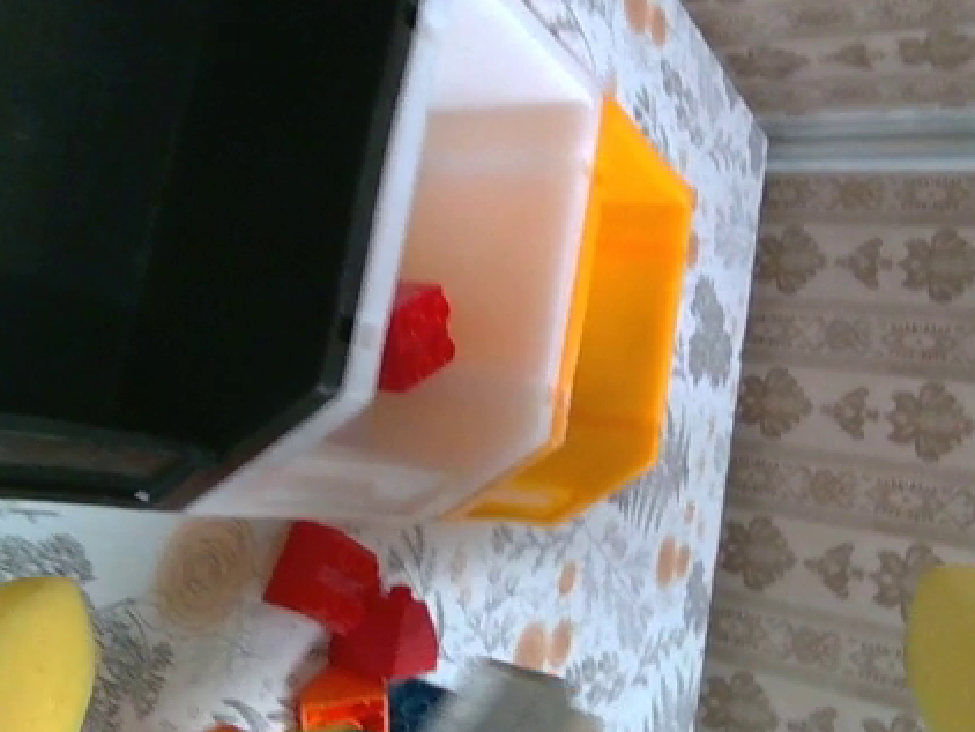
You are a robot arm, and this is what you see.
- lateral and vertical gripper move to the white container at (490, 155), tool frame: right by 0.1 cm, down by 4.2 cm
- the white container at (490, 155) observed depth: 36.8 cm
